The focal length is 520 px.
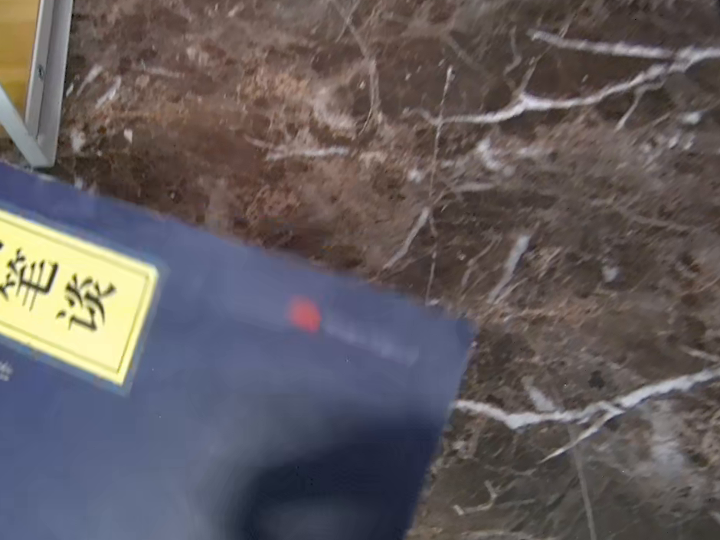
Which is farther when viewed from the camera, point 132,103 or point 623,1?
point 623,1

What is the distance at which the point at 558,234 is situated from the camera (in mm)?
311

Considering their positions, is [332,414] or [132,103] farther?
[132,103]

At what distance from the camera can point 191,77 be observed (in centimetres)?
31.4

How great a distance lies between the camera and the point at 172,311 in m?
0.136

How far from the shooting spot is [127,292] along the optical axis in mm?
134

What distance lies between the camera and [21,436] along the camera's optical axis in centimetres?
11.8

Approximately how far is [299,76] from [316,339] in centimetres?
22.5

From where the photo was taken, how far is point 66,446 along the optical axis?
120 millimetres

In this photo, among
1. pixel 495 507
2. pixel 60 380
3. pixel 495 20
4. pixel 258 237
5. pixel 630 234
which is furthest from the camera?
pixel 495 20

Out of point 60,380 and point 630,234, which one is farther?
point 630,234

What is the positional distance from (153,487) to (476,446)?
180 millimetres

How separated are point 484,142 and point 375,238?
0.085 metres

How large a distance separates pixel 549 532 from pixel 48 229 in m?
0.247

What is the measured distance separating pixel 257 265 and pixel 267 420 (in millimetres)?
40

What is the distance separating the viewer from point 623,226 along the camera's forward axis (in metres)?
0.319

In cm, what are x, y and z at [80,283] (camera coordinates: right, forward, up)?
(-7.8, 13.2, -0.3)

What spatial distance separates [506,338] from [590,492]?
0.253 feet

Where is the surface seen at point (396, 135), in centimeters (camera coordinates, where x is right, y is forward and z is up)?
(1.7, 32.0, 7.1)

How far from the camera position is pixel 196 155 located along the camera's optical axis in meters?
0.297

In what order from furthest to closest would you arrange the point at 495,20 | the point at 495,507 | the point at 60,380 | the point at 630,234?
the point at 495,20 > the point at 630,234 > the point at 495,507 > the point at 60,380

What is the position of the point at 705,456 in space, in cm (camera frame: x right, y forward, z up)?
(16.0, 27.9, -8.5)

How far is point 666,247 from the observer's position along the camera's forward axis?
0.318 metres
